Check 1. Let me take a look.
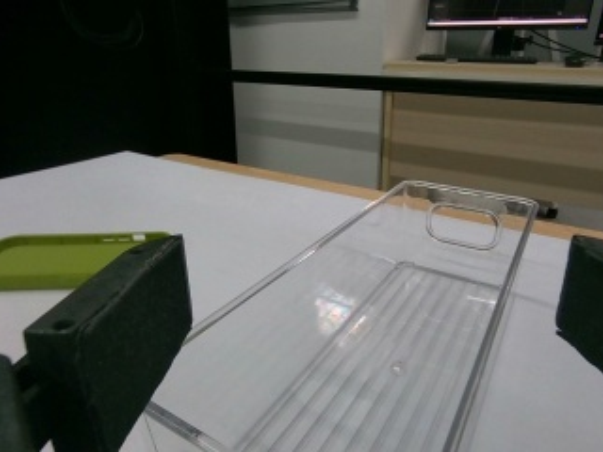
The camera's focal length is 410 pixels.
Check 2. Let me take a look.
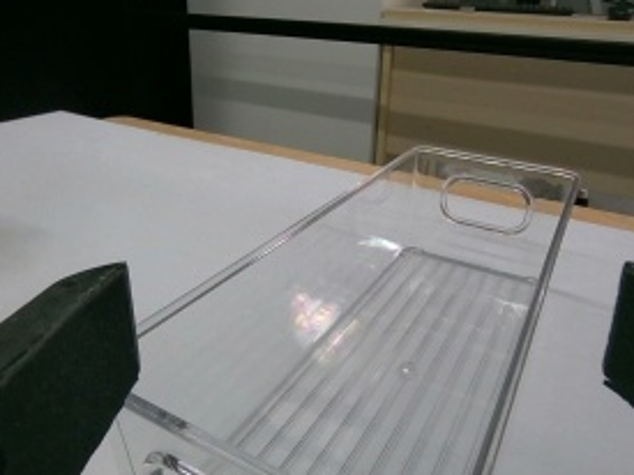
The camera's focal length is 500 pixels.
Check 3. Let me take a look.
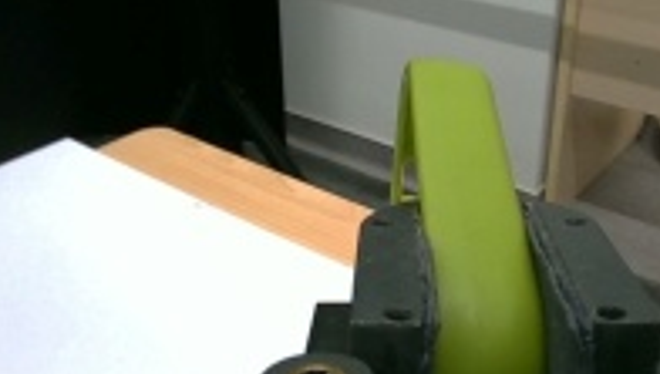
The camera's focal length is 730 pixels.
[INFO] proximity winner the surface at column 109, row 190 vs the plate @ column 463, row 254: The plate @ column 463, row 254.
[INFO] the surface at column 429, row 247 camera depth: 9.4 cm.
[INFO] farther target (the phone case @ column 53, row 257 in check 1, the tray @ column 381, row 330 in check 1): The phone case.
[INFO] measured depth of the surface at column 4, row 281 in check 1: 32.2 cm.
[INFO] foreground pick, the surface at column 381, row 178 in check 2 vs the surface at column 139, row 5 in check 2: The surface at column 381, row 178 in check 2.
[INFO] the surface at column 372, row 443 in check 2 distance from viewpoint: 19.3 cm.
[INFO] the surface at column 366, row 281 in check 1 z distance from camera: 29.3 cm.
